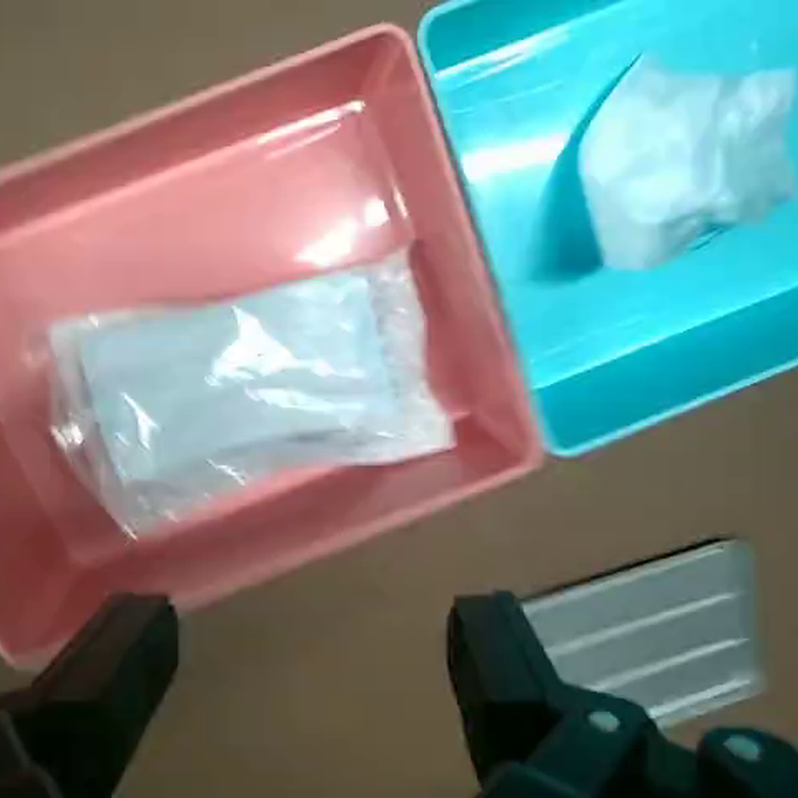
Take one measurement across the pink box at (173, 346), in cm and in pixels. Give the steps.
Actual size ≈ 24.4 cm
Opposite edges: (93, 135), (262, 579)
Apparent size = √((262 - 93)² + (579 - 135)²) = 475 px
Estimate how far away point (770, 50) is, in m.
0.421
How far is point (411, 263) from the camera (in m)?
0.412
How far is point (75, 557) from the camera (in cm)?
44.6
